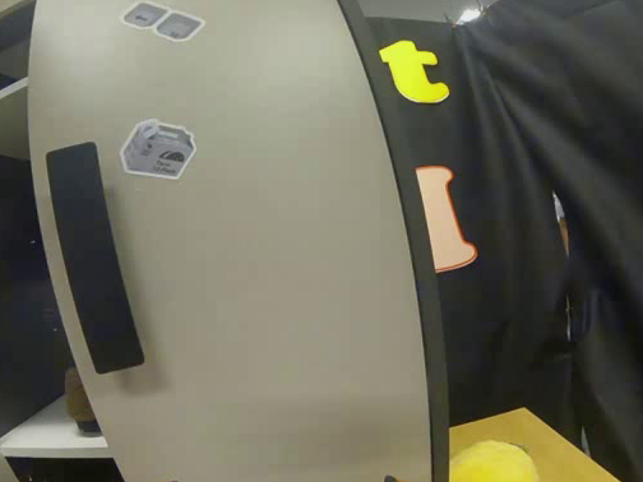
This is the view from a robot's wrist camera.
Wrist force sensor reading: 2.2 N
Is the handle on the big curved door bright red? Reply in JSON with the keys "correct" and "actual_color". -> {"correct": false, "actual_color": "black"}
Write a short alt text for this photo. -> A pale door with a dark handle and stickers stands in front of black curtains decorated with colorful letters.
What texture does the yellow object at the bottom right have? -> Soft and fluffy
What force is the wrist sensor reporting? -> The wrist sensor is reporting 2.2 N.
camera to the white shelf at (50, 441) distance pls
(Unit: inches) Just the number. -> 12.8
